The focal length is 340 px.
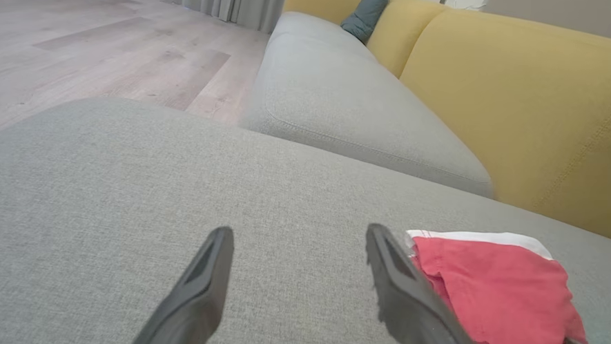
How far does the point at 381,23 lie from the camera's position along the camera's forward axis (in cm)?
221.9

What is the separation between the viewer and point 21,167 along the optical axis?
0.880 feet

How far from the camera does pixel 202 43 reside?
94.62 inches

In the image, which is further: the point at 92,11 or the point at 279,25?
the point at 92,11

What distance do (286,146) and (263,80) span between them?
0.47 meters

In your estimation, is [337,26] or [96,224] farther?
[337,26]

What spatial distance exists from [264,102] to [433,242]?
525 millimetres

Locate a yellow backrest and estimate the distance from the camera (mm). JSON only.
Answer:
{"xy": [547, 101], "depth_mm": 743}

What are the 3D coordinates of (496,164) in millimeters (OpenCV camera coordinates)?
(462, -19, 824)

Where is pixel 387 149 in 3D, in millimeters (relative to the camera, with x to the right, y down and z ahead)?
(163, -43, 682)

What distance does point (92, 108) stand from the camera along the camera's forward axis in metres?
0.40

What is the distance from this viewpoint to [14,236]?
20.5 centimetres

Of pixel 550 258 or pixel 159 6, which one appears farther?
pixel 159 6

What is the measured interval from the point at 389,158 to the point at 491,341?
20.47 inches

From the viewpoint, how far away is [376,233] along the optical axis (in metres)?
0.10

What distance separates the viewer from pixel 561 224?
21.28 inches

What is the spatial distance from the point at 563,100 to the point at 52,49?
186.7 cm

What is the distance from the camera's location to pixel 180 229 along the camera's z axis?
0.822 ft
